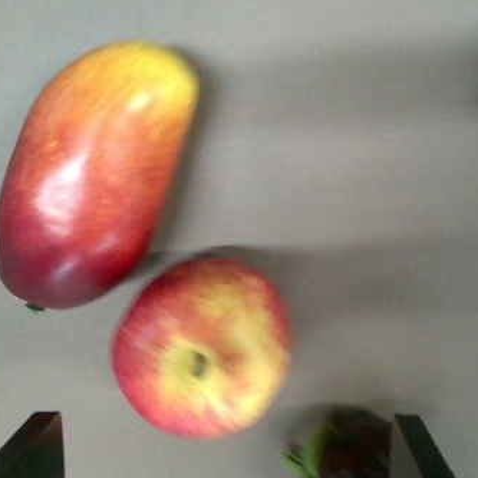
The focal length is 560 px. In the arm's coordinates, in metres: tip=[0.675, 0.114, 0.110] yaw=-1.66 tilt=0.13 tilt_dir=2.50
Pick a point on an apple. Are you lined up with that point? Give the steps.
Apple: at (201, 352)
Going straight down, the gripper lands at: (244, 367)
Offset right in the picture ≈ -0.017 m
Offset up in the picture ≈ 0.006 m
Picture right, in the arm's axes = (cos(yaw), sin(yaw)) = (cos(-1.66), sin(-1.66)) = (-0.089, -0.996)
Picture up, in the arm's axes = (-sin(yaw), cos(yaw)) = (0.996, -0.089)
Move = offset right × picture right + offset up × picture up = -0.017 × (-0.089, -0.996) + 0.006 × (0.996, -0.089) = (0.007, 0.016) m
New position = tip + move = (0.675, 0.114) + (0.007, 0.016) = (0.682, 0.130) m
Distance to move = √(0.007² + 0.016²) = 0.017 m
Lined up (within 0.02 m)? 0.017 < 0.02, so yes
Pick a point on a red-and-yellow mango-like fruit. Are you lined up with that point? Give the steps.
Red-and-yellow mango-like fruit: at (99, 147)
Going straight down, the gripper lands at: (244, 367)
Offset right in the picture ≈ -0.053 m
Offset up in the picture ≈ 0.085 m
Picture right, in the arm's axes = (cos(yaw), sin(yaw)) = (cos(-1.66), sin(-1.66)) = (-0.089, -0.996)
Picture up, in the arm's axes = (-sin(yaw), cos(yaw)) = (0.996, -0.089)
Move = offset right × picture right + offset up × picture up = -0.053 × (-0.089, -0.996) + 0.085 × (0.996, -0.089) = (0.089, 0.045) m
New position = tip + move = (0.675, 0.114) + (0.089, 0.045) = (0.764, 0.159) m
Distance to move = √(0.089² + 0.045²) = 0.100 m
Lined up (within 0.02 m)? 0.100 ≥ 0.02, so no
